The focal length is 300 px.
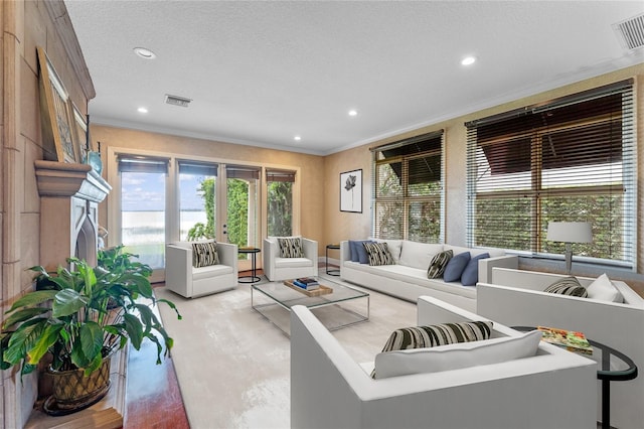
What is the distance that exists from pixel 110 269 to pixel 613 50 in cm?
531

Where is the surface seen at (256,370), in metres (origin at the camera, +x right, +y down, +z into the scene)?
(-0.51, 1.20, 2.29)

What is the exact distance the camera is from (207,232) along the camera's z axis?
545 cm

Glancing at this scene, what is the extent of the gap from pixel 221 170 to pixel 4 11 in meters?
4.25

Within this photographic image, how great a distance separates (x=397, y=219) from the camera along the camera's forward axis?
5.31m

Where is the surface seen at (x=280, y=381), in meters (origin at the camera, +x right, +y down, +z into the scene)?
(-0.30, 1.21, 2.15)

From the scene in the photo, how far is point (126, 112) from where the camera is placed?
14.0 ft

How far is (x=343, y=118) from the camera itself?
460 cm

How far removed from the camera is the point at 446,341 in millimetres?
1181

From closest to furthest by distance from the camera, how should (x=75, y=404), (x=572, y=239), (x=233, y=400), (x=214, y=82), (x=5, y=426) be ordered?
1. (x=5, y=426)
2. (x=75, y=404)
3. (x=233, y=400)
4. (x=572, y=239)
5. (x=214, y=82)

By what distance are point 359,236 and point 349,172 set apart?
53.7 inches

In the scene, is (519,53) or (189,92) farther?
(189,92)

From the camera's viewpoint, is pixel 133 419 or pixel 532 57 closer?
pixel 133 419

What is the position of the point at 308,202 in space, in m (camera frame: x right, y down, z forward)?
(-0.31, -0.26, 6.80)

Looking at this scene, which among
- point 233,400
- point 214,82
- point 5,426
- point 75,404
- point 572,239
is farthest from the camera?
point 214,82

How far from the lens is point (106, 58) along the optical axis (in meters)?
2.80

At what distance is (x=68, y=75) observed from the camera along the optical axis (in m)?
2.53

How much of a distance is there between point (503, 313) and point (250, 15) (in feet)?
9.42

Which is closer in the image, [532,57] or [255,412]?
[255,412]

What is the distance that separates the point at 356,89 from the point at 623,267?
3.26 metres

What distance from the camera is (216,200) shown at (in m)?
5.56

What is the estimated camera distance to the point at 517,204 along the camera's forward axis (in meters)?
3.67

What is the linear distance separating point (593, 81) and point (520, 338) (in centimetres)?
335
